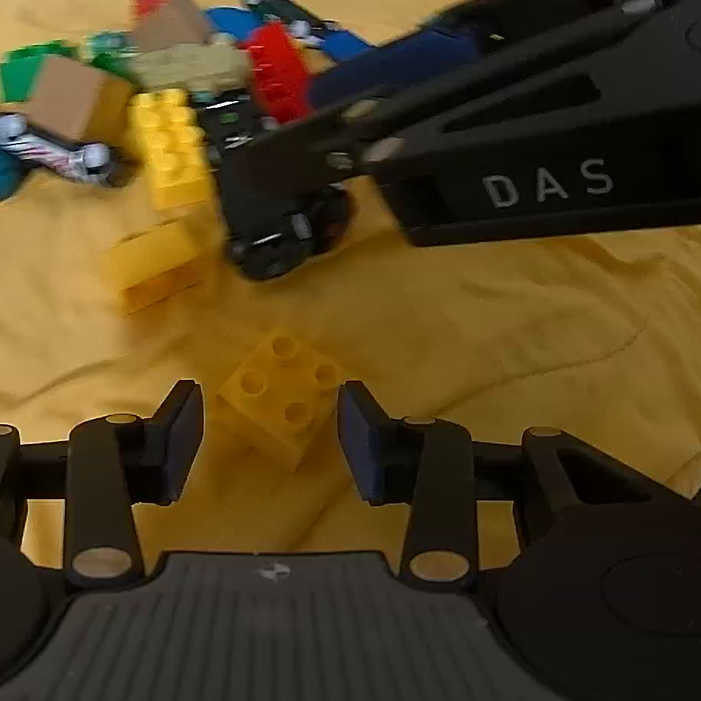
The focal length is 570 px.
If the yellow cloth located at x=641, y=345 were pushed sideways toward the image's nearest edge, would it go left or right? right
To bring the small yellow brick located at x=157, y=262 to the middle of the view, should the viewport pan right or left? left
